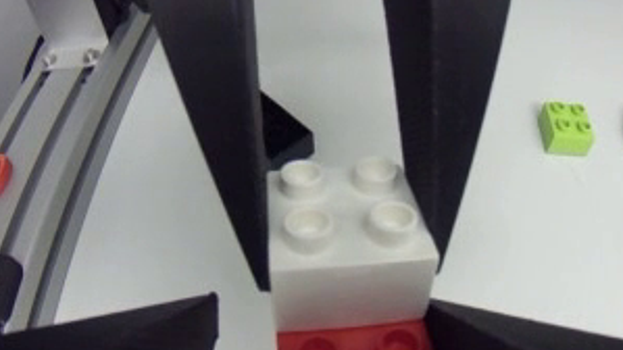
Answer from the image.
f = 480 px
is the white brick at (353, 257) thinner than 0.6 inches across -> no
